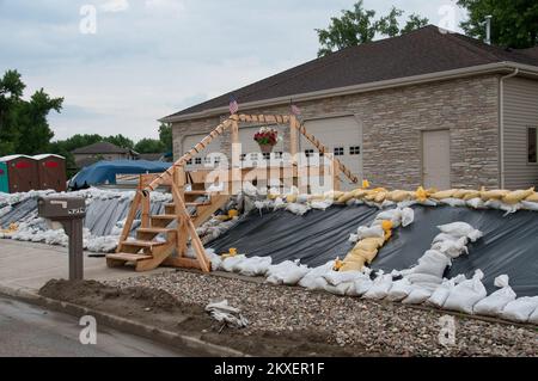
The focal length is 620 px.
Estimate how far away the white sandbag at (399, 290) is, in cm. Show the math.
Edges: (386, 299), (410, 283)
Physical span ≈ 33.8 cm
Span in the image = sqrt((410 - 386)^2 + (299 - 283)^2) = 29 px
Distance = focal length * physical span / span in the image = 620 * 33.8 / 29 = 722.6 cm
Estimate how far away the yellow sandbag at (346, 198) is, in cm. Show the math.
Edges: (338, 203), (351, 192)
Physical span ≈ 29.1 cm
Span in the image = sqrt((351 - 338)^2 + (203 - 192)^2) = 17 px
Distance = focal length * physical span / span in the image = 620 * 29.1 / 17 = 1061.3 cm
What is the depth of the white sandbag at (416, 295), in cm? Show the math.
Edges: (402, 301), (434, 288)
Physical span ≈ 39.2 cm
Span in the image = sqrt((434 - 402)^2 + (301 - 288)^2) = 35 px
Distance = focal length * physical span / span in the image = 620 * 39.2 / 35 = 694.4 cm
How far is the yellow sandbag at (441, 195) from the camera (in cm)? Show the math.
Edges: (430, 195), (455, 192)
Physical span ≈ 36.6 cm
Span in the image = sqrt((455 - 430)^2 + (195 - 192)^2) = 25 px
Distance = focal length * physical span / span in the image = 620 * 36.6 / 25 = 907.7 cm
